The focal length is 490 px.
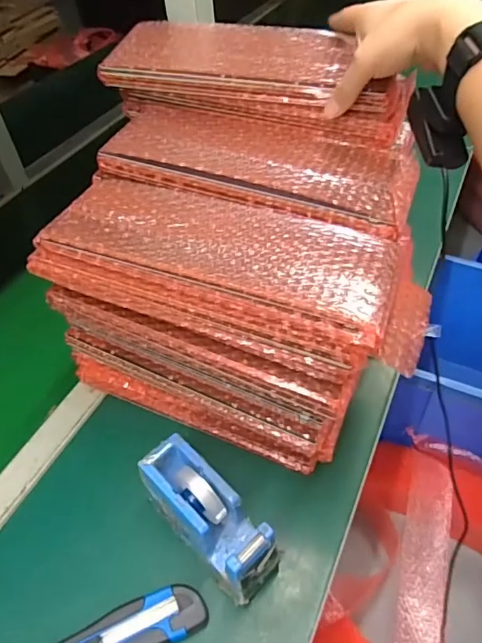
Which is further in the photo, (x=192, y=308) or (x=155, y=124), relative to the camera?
(x=155, y=124)

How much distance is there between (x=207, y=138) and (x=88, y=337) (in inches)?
9.26

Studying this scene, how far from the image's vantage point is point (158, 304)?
1.297ft

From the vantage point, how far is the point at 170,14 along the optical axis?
54.9 cm

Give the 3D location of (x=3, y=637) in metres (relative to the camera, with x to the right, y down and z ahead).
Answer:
(-0.208, 0.277, 0.432)

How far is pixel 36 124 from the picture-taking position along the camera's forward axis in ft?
3.75

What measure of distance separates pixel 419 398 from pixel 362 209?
849mm

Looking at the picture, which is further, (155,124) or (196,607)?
(155,124)

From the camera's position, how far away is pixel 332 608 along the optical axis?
3.175 ft

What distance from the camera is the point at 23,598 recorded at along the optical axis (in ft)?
1.48

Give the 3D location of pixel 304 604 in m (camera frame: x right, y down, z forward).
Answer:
(0.053, 0.239, 0.420)

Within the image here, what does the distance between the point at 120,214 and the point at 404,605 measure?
3.203ft

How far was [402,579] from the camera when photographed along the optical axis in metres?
1.03

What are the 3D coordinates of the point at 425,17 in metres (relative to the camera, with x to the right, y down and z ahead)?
(0.137, -0.225, 0.361)

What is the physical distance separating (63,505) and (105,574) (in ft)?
0.26

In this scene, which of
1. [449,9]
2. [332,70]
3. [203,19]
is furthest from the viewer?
[203,19]

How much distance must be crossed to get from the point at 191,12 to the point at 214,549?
55.1 centimetres

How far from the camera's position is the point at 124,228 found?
0.41m

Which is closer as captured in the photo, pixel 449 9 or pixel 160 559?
pixel 449 9

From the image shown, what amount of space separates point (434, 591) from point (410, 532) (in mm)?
114

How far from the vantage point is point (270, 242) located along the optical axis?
393 millimetres

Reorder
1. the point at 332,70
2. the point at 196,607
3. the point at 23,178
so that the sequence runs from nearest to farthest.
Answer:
the point at 196,607 < the point at 332,70 < the point at 23,178

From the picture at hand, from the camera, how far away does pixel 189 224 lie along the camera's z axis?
410 mm
